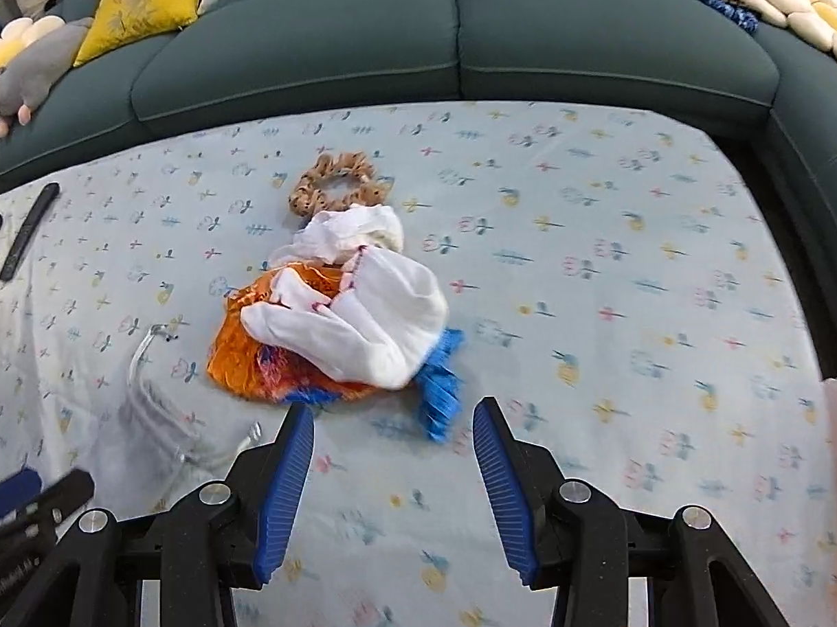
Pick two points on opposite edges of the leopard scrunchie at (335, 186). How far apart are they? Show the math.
Real size ≈ 6.7 cm
Edges: (292, 190), (375, 172)
Apparent size = √((375 − 292)² + (190 − 172)²) = 85 px
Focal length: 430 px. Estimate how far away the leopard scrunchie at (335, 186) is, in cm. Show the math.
Distance from the camera = focal length × real size ÷ apparent size = 430 × 6.7 ÷ 85 = 33.9 cm
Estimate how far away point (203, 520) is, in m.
0.07
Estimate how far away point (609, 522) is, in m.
0.07
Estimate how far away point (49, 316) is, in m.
0.32
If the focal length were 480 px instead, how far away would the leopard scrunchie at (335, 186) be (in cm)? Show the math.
Distance from the camera = focal length × real size ÷ apparent size = 480 × 6.7 ÷ 85 = 37.8 cm
